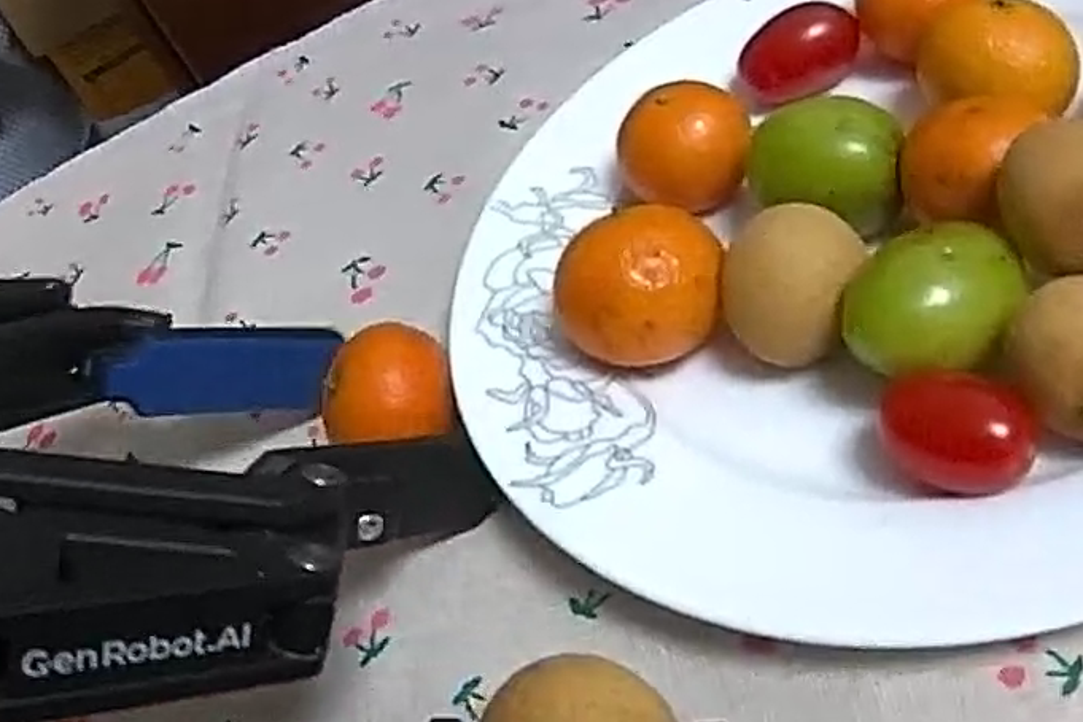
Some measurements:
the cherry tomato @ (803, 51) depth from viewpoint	26 cm.
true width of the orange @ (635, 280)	3 cm.
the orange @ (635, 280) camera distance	21 cm.
